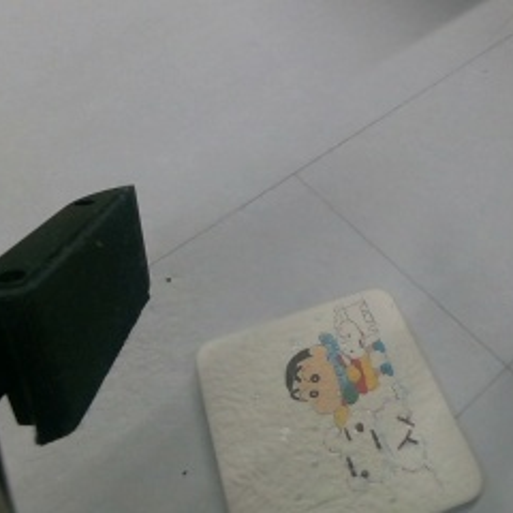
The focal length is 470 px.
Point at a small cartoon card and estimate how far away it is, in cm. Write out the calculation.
Pixel: (338, 439)
Edge pixels: (218, 462), (439, 389)
Apparent span = √((439 - 218)² + (462 - 389)²) = 233 px
Real span ≈ 5.9 cm
Distance from the camera = focal length · real span / apparent span = 470 · 5.9 / 233 = 11.9 cm
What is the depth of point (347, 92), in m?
0.19
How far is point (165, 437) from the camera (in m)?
0.12
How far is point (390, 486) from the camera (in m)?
0.11
